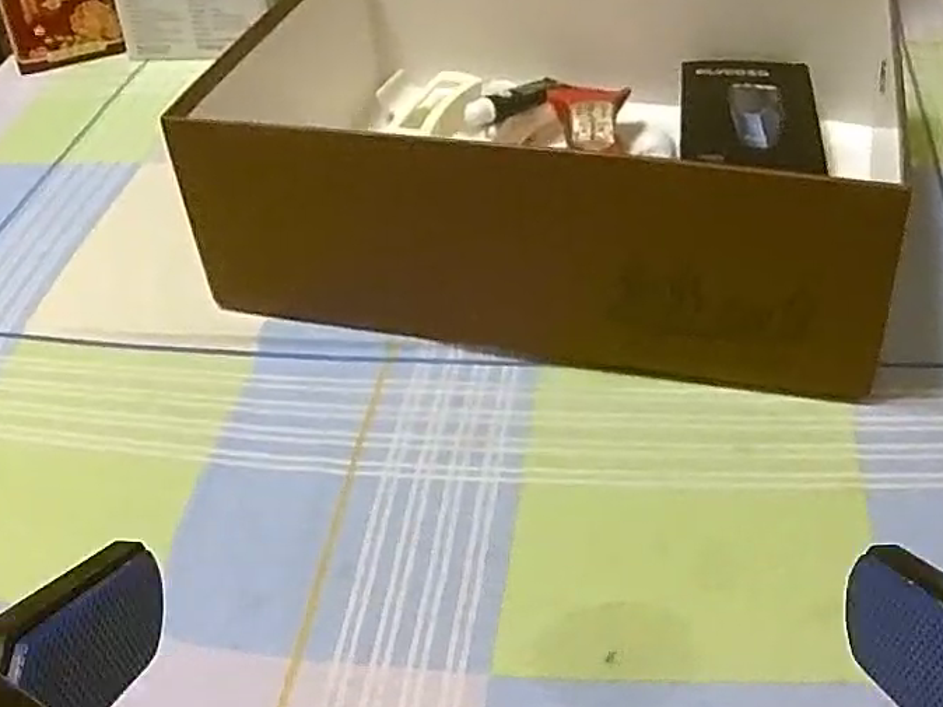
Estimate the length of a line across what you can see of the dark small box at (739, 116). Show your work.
Actual size ≈ 7.9 cm
Edge pixels: (682, 115), (818, 118)
Size in pixels = √((818 - 682)² + (118 - 115)²) = 136 px
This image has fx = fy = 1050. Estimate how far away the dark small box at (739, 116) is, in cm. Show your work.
Depth = focal length × actual size / size in pixels = 1050 × 7.9 / 136 = 61.0 cm
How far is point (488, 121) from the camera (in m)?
0.623
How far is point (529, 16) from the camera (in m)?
0.659
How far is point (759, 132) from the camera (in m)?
0.565
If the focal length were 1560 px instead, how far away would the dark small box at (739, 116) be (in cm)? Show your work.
Depth = focal length × actual size / size in pixels = 1560 × 7.9 / 136 = 90.6 cm
